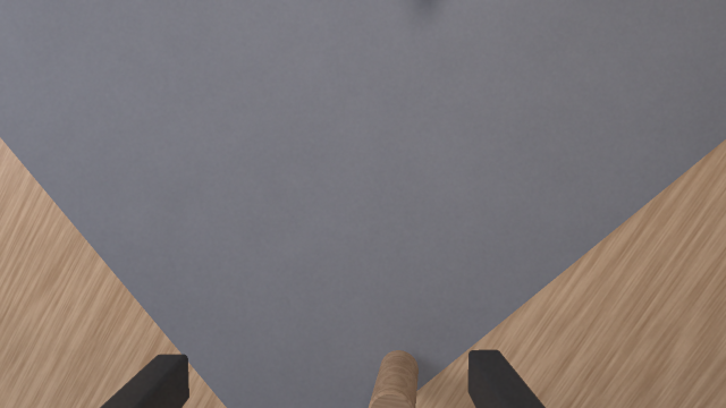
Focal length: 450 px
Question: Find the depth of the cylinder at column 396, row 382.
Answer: about 23.5cm

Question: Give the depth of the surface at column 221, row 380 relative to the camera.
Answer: about 30.1cm

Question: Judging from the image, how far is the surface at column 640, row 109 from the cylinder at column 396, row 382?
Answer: about 20.5cm

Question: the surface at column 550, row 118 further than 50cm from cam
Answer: no

